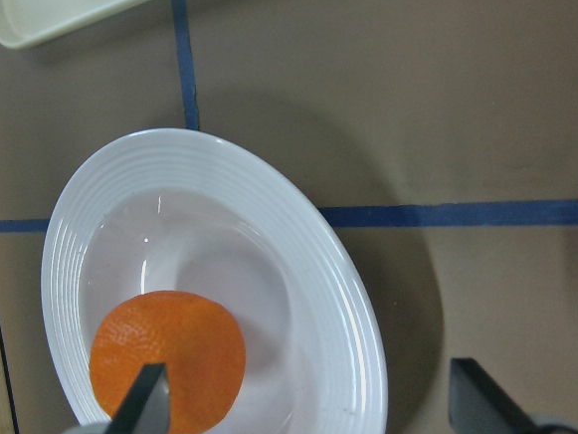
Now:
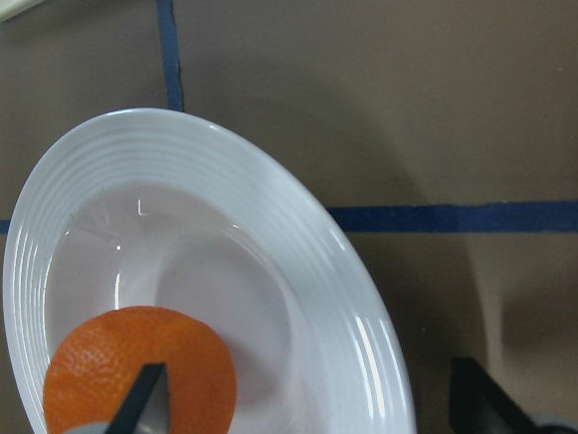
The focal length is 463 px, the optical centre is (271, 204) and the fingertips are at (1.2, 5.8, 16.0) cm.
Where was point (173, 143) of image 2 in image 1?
[193, 157]
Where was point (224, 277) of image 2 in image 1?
[234, 265]
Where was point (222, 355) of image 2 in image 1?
[234, 329]
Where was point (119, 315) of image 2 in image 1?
[150, 296]
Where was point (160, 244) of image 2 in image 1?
[179, 238]
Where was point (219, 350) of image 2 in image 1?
[232, 325]
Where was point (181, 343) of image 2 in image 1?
[202, 319]
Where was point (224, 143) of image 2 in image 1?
[238, 158]
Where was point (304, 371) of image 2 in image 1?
[301, 341]
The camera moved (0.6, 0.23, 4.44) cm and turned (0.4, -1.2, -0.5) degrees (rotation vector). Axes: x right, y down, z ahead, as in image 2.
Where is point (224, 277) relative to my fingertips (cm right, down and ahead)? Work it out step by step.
Match in image 1: (234, 265)
Lens distortion: small
Corrected for the turn = (234, 265) rotated by (-0.4, 1.2, 0.5) degrees = (243, 268)
Parallax in x = 243 − 224 = 19 px
Pixels from centre = 243 − 271 = -28 px
Depth = (focal length × move right − pixels from centre × move ahead) / parallax = (463 × 0.6 − (-28) × 4.44) / 19 = (277.8 − (-124.32)) / 19 = 402.12 / 19 = 21.2 cm
Right of the camera = (x − centre x) × depth / focal length = (224 − 271) × 21.2 / 463 = -2.2 cm
Down from the camera = (y − centre y) × depth / focal length = (277 − 204) × 21.2 / 463 = 3.3 cm
Offset = (right, down, depth) − fingertips = (-2.2, 3.3, 21.2) − (1.2, 5.8, 16.0) = (-3.4, -2.5, 5.2) cm
Between the fingers? no
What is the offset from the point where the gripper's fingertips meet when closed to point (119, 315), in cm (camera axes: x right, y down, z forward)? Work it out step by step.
Match in image 1: (150, 296)
Lens distortion: small
Corrected for the turn = (150, 296) rotated by (-0.4, 1.2, 0.5) degrees = (159, 298)
Parallax in x = 159 − 119 = 40 px
Pixels from centre = 159 − 271 = -112 px
Depth = (focal length × move right − pixels from centre × move ahead) / parallax = (463 × 0.6 − (-112) × 4.44) / 40 = (277.8 − (-497.28)) / 40 = 775.08 / 40 = 19.4 cm
Right of the camera = (x − centre x) × depth / focal length = (119 − 271) × 19.4 / 463 = -6.4 cm
Down from the camera = (y − centre y) × depth / focal length = (315 − 204) × 19.4 / 463 = 4.7 cm
Offset = (right, down, depth) − fingertips = (-6.4, 4.7, 19.4) − (1.2, 5.8, 16.0) = (-7.6, -1.1, 3.4) cm
Between the fingers? no
